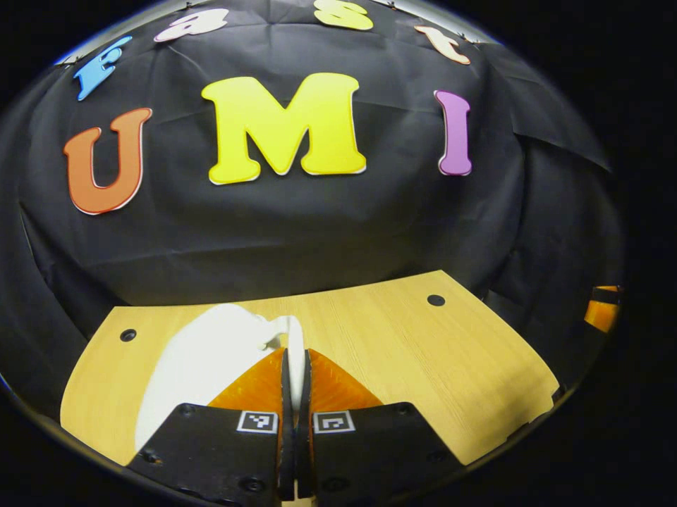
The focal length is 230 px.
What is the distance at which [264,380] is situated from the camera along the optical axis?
0.291 feet

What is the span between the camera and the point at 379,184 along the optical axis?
1.655 ft

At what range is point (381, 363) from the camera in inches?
15.11

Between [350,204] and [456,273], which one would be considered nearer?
[350,204]

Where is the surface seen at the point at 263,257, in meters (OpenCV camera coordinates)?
(-0.172, 0.010, 0.495)

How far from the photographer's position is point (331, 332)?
18.20 inches

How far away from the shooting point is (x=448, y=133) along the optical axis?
0.49 metres

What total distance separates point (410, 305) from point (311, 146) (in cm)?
49.1

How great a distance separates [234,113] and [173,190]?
0.23 metres

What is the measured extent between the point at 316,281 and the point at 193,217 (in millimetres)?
350

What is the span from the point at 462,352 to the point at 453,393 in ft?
0.39

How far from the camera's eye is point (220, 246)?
0.45m

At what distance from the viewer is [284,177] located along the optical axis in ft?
1.43

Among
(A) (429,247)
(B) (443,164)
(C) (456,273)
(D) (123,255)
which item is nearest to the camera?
(D) (123,255)

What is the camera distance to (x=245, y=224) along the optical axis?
1.473 ft

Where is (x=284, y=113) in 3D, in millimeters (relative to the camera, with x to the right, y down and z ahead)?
(-98, -337, 373)

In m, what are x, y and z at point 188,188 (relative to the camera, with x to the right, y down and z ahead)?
(-0.310, -0.161, 0.377)

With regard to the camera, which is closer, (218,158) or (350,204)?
(218,158)

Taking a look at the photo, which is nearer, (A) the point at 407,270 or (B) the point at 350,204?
(B) the point at 350,204

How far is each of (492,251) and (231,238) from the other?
2.949 feet

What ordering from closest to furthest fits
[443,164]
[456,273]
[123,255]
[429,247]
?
[123,255]
[443,164]
[429,247]
[456,273]

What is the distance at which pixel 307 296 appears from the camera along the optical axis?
1.879ft

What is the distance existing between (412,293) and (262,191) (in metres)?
0.49
